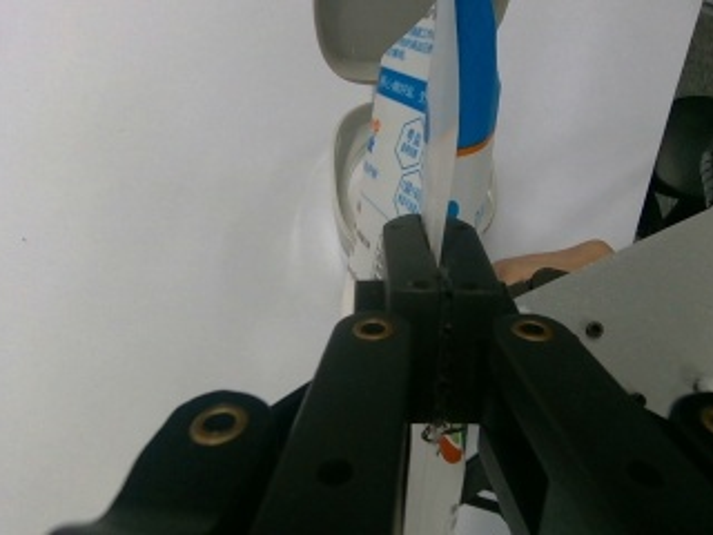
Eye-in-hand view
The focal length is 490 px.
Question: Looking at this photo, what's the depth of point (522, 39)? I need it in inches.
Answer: 13.7 inches from the camera.

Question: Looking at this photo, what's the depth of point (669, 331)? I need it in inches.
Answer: 5.4 inches from the camera.

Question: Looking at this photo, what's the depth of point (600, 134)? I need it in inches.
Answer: 13.2 inches from the camera.

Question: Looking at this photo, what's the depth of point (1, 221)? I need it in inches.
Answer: 12.8 inches from the camera.

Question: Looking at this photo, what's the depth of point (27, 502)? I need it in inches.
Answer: 11.5 inches from the camera.

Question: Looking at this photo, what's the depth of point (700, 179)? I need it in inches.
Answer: 14.1 inches from the camera.

